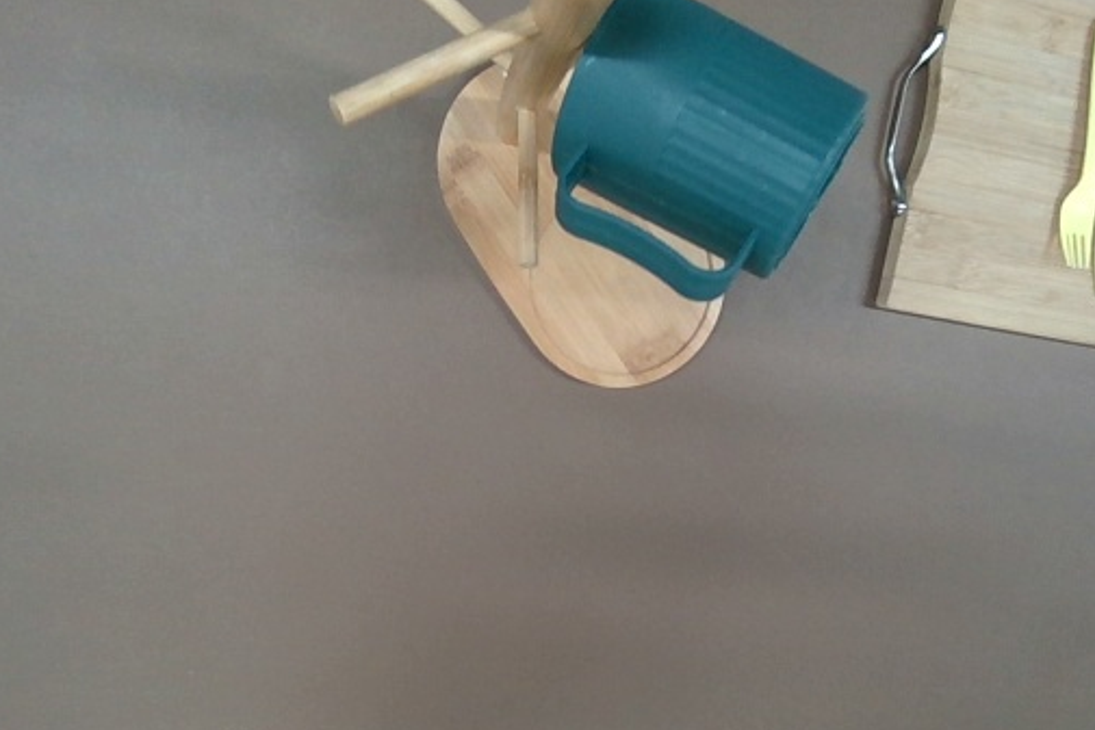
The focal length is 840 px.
How wide is the cup, so I know how far to open the claw? 9.9 cm.
What's the camera depth reading for the cup? 29.8 cm.
